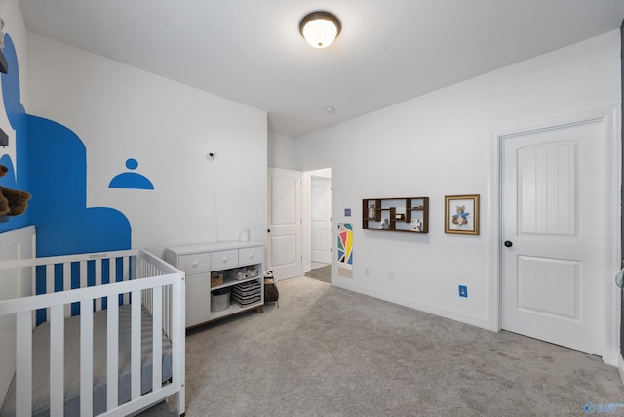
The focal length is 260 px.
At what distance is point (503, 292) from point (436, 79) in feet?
7.13

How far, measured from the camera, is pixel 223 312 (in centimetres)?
261

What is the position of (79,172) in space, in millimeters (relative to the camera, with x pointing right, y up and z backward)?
(-1933, 300, -2139)

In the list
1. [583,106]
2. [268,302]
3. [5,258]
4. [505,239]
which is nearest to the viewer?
[5,258]

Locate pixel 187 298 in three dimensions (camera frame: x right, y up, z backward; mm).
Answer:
(-1128, -814, -2334)

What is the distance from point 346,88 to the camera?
2.79 meters

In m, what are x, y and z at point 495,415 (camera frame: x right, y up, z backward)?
(1.03, -1.16, -1.45)

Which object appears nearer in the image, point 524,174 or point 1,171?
point 1,171

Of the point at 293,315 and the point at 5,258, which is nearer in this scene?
the point at 5,258

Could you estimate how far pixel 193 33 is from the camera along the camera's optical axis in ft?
6.43

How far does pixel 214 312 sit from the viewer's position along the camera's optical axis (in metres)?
2.58

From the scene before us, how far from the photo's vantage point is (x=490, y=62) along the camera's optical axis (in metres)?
2.31

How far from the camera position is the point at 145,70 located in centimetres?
250

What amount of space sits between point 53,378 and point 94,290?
36 cm

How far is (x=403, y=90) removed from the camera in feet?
9.30

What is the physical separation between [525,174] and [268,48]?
2501 millimetres

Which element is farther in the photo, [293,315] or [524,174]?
[293,315]

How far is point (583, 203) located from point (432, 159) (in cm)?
126

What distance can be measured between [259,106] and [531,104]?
283 cm

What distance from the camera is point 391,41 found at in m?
2.02

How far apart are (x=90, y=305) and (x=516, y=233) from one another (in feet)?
10.3

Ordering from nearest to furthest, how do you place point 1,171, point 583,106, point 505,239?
point 1,171 → point 583,106 → point 505,239

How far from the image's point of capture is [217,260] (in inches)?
99.3
